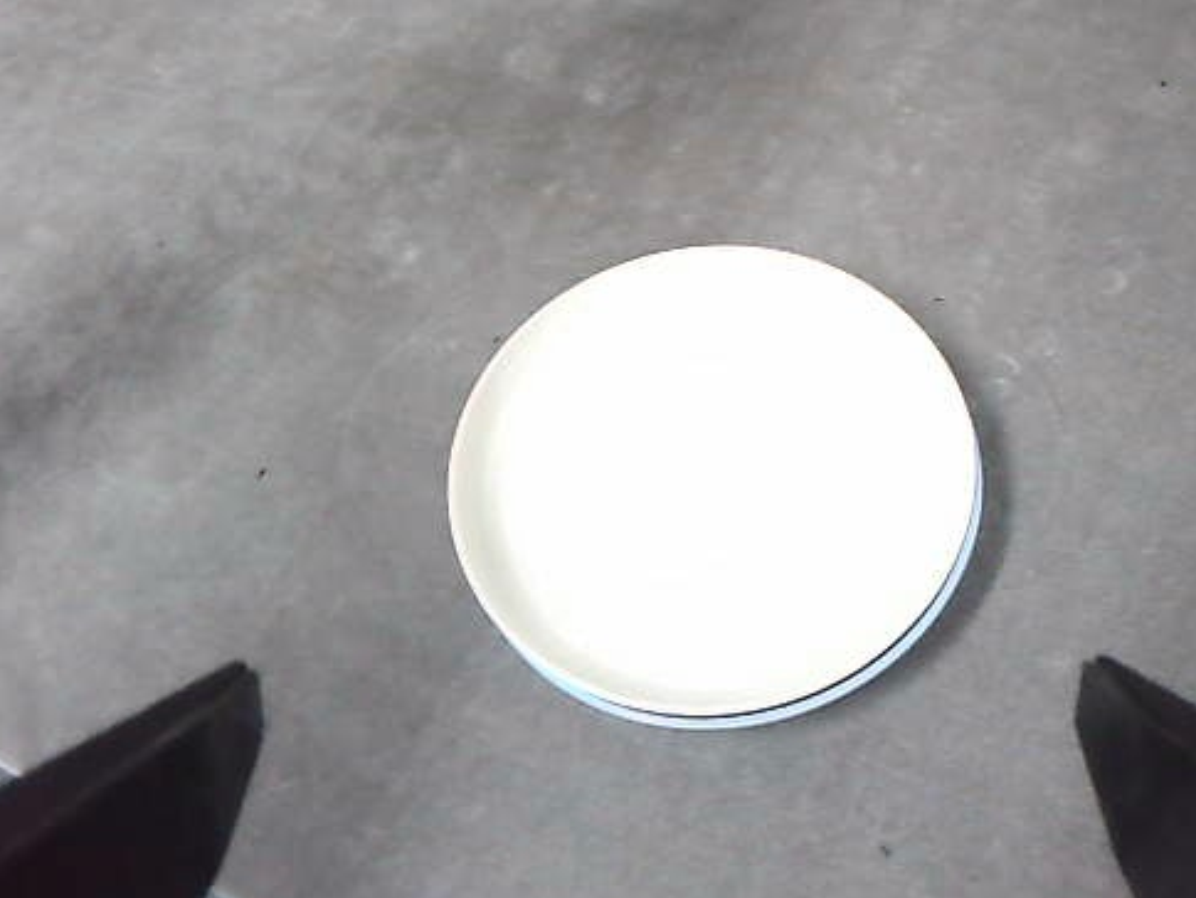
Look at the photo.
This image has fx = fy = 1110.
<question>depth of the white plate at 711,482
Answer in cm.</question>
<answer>approx. 45.4 cm</answer>
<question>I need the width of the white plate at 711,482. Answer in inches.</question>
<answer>approx. 8.0 in</answer>
